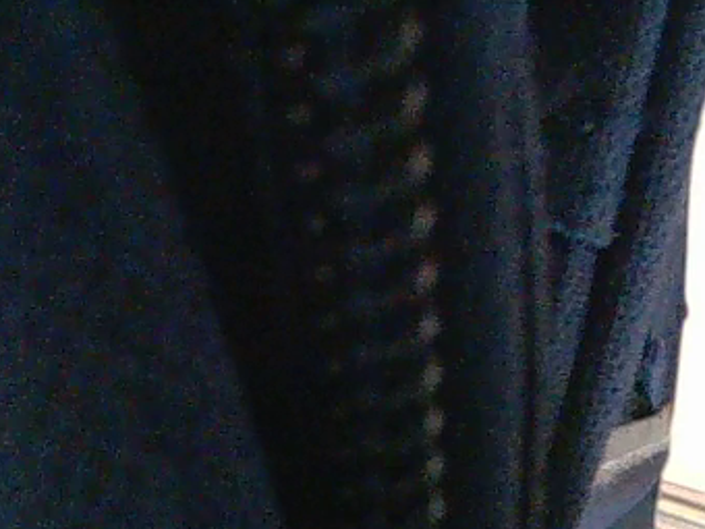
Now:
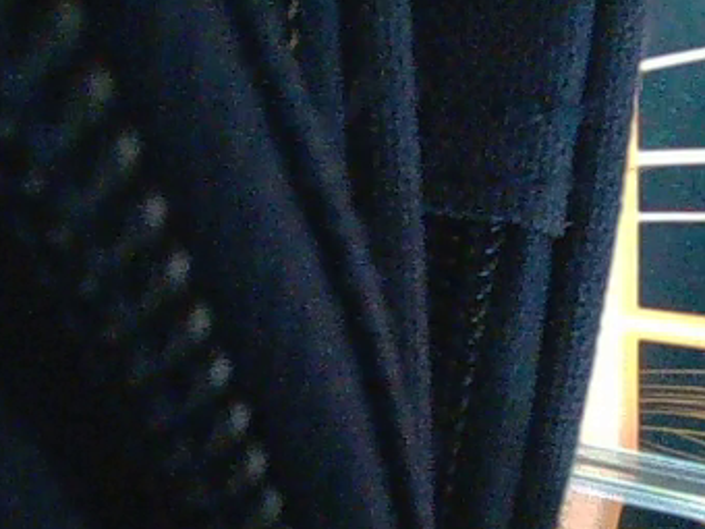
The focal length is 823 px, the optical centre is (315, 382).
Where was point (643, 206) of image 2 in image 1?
out of view
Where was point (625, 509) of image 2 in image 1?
out of view
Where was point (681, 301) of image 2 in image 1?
out of view
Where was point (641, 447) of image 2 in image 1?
out of view
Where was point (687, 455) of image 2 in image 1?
out of view
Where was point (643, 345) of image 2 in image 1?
out of view
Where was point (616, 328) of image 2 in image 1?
out of view
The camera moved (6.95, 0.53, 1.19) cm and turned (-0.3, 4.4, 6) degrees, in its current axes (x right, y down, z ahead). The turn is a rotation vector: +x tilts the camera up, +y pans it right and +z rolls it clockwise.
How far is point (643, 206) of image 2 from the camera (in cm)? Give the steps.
Same point in image 1: out of view, so can't triangulate
Depth ≈ 55.2 cm
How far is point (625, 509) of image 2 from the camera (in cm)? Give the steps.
Same point in image 1: out of view, so can't triangulate
Depth ≈ 86.6 cm
